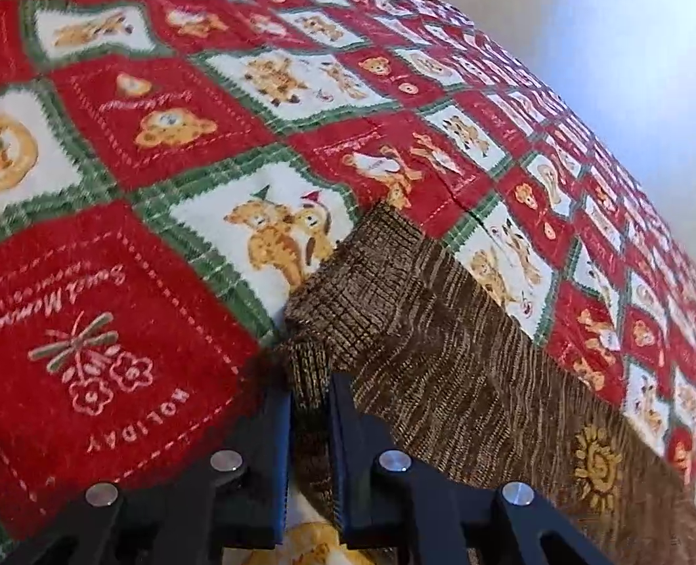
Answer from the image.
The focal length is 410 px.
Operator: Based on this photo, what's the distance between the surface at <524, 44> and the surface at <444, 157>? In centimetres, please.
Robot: 195.6 cm
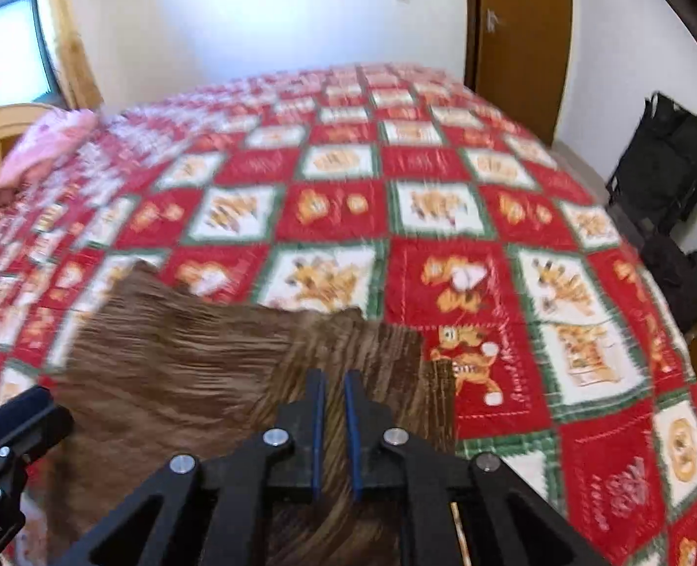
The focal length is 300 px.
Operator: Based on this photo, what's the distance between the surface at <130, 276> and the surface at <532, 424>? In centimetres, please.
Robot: 27.0 cm
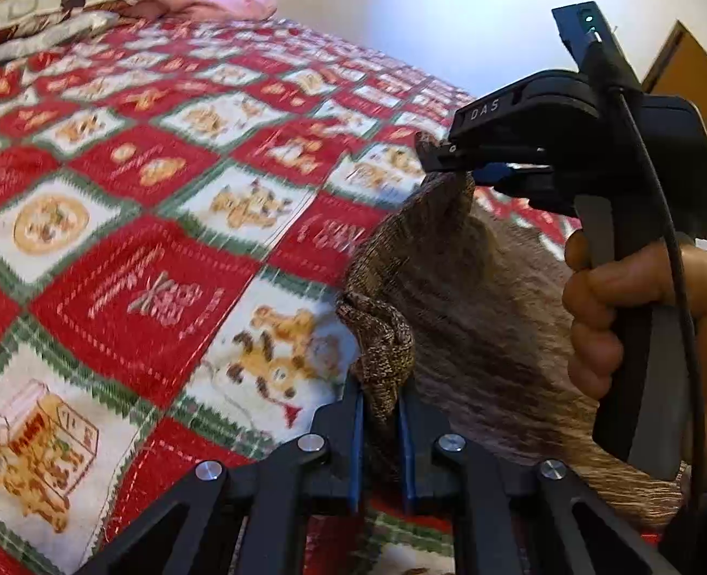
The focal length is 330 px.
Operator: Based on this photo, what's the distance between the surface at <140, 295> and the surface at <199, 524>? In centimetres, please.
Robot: 12.1 cm
